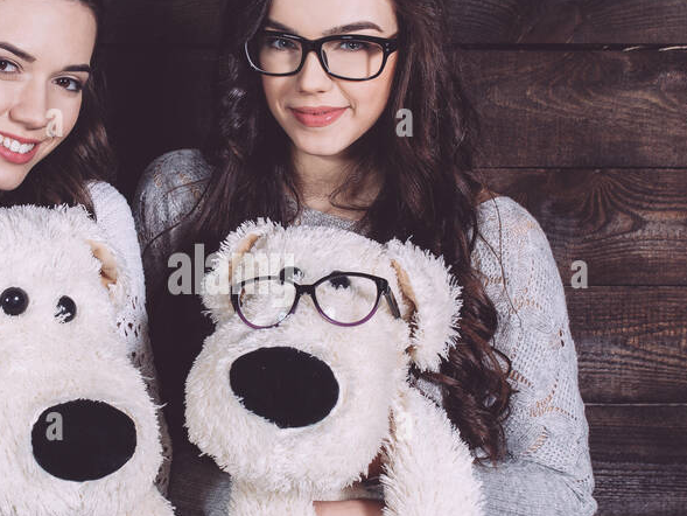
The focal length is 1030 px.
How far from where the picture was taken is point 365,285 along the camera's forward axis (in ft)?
2.87

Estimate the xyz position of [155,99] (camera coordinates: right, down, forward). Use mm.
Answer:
(-261, -219, 1434)

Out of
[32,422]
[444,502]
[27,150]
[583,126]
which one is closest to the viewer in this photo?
[32,422]

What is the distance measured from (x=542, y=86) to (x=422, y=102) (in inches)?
12.8

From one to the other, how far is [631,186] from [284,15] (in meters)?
0.60

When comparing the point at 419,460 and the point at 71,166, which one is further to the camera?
the point at 71,166

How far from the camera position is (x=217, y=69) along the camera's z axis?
1234 millimetres

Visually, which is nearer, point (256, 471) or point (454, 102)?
point (256, 471)

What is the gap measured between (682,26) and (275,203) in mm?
660

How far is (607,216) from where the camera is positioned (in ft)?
4.91

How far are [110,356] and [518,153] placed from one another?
0.82m

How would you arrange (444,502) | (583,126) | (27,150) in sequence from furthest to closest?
(583,126)
(27,150)
(444,502)

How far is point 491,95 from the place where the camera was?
1.47 metres

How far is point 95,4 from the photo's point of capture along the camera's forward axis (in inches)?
47.1

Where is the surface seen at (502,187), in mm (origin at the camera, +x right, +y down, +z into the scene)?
(216, -96, 1476)

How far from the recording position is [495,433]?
115cm

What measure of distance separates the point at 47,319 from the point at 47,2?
0.48 m

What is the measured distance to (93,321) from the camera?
82 cm

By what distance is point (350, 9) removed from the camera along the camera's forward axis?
1.16 metres

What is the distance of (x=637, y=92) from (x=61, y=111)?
80 centimetres

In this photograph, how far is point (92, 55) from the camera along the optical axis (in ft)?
3.97

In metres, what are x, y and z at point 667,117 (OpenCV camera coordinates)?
(0.44, -0.19, 1.50)

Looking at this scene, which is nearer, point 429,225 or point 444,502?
point 444,502
